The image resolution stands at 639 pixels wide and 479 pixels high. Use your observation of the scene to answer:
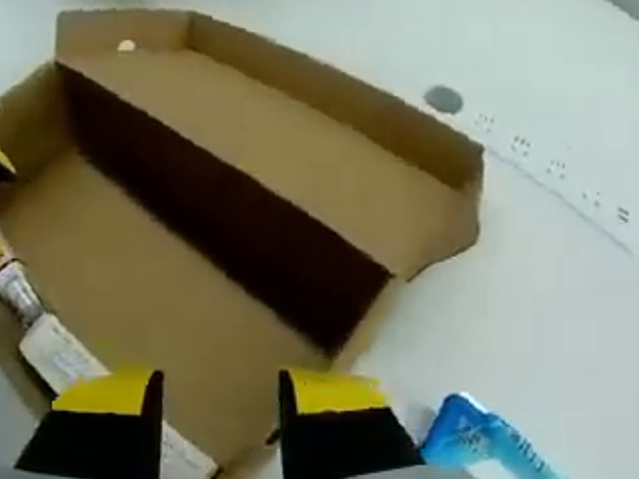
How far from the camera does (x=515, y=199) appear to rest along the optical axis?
330 millimetres

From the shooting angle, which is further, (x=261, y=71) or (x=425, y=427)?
(x=261, y=71)

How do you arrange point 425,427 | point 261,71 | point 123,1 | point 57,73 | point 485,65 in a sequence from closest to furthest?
point 425,427
point 57,73
point 261,71
point 485,65
point 123,1

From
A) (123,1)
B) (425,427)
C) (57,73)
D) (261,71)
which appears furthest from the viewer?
(123,1)

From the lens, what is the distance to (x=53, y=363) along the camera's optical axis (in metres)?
0.171

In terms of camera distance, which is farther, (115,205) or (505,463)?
(115,205)

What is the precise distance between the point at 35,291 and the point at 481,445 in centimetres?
29.3

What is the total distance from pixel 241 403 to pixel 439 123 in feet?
0.770

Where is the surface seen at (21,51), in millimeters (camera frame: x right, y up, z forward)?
(-380, 244, 408)

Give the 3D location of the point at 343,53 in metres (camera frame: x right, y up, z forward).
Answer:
(0.032, 0.193, 0.415)

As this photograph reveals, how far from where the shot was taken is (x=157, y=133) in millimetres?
238

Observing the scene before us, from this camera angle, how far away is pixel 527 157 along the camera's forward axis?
1.167 ft

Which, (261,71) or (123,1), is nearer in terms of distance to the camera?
(261,71)

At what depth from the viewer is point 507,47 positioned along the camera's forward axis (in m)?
0.453

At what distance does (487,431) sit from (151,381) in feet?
0.607

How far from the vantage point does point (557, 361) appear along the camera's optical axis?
26.1cm

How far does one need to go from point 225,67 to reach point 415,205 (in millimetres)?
230

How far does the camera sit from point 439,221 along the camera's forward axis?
0.250m

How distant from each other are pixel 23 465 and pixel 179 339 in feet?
0.643

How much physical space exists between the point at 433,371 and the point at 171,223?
0.207m

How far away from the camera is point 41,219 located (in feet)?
0.918

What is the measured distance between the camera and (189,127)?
0.231 m

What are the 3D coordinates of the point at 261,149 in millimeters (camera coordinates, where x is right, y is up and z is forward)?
(-33, 53, 242)
